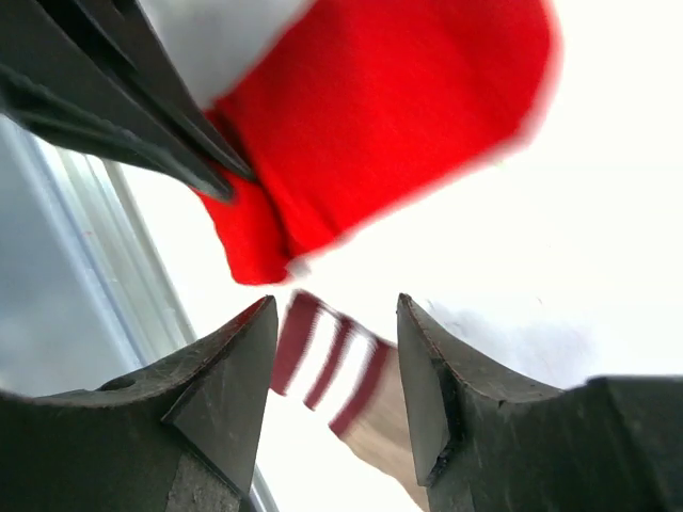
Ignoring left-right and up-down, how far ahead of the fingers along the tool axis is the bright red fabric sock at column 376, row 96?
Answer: Around 6.1 centimetres to go.
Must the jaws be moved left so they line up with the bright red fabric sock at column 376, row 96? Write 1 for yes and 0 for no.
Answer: 0
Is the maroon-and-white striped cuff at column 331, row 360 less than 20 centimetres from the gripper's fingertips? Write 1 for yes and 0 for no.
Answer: 1
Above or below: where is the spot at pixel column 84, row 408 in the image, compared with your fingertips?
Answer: In the image, the spot at pixel column 84, row 408 is below the fingertips.
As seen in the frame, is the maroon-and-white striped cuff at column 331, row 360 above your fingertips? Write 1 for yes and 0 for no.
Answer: 0.
